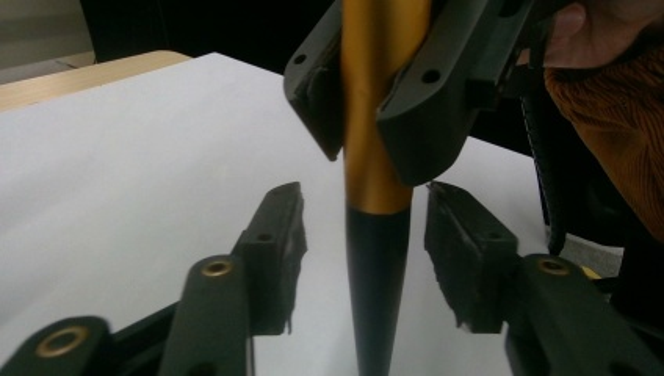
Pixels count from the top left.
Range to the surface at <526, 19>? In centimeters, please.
Its depth is about 7.0 centimeters.
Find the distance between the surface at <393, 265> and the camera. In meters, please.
Close to 0.091 meters.
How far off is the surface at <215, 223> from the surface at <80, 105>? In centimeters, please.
Approximately 22.0 centimeters.
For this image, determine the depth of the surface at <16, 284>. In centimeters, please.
Depth: 18.5 centimeters.
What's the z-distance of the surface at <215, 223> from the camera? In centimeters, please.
25.0 centimeters or so.
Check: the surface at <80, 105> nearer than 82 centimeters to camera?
yes
